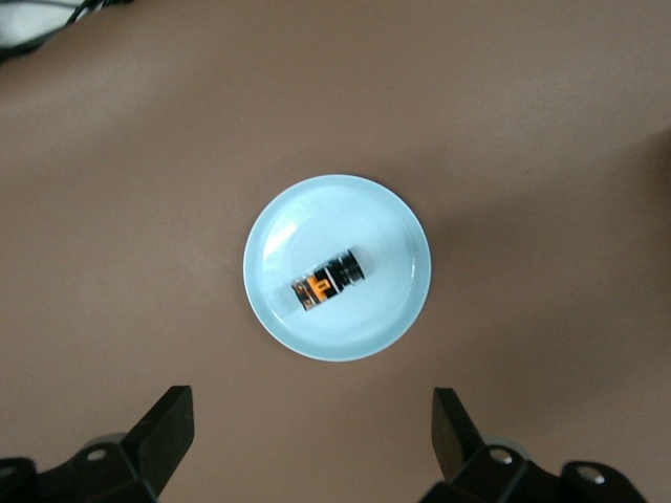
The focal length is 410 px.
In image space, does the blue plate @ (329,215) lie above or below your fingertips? above
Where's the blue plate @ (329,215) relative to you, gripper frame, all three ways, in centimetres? 0.1 centimetres right / 8.1 centimetres up / 25.3 centimetres forward
